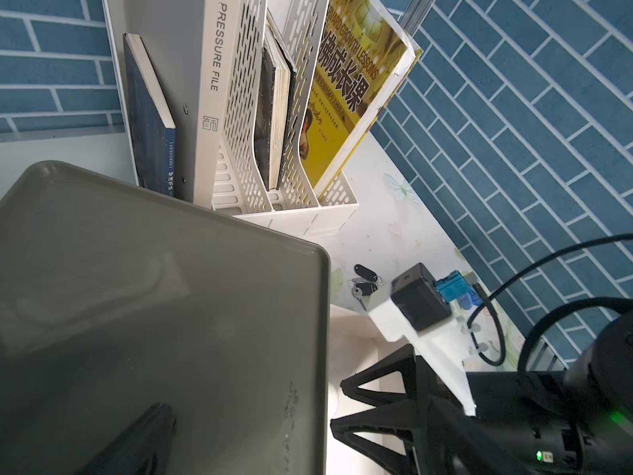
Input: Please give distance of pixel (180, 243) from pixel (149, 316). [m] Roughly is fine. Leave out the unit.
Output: 0.05
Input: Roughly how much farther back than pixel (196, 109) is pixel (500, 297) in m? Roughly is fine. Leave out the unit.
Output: 0.46
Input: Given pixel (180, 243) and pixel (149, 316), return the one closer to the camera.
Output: pixel (149, 316)
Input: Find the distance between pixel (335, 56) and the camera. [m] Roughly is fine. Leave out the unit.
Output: 0.41
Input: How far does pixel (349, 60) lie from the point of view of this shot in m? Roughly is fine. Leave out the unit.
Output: 0.40
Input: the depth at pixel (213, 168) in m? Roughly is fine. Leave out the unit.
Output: 0.28
